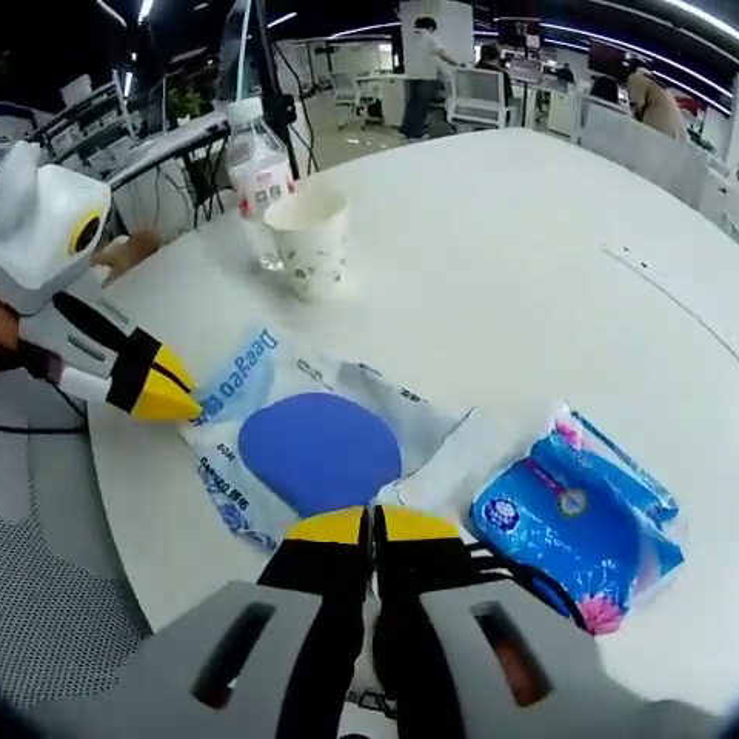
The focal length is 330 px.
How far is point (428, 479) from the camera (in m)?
0.175
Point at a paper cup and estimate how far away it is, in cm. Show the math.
Position in the image: (305, 254)
Endpoints: (281, 256), (347, 229)
Size in the image = √((347 - 281)² + (256 - 229)²) = 71 px
Actual size ≈ 5.5 cm
Distance from the camera = focal length · actual size / size in the image = 330 · 5.5 / 71 = 25.6 cm
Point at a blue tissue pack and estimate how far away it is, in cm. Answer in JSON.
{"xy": [575, 511], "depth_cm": 14.2}
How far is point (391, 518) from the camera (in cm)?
9.4
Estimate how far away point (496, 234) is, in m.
0.334
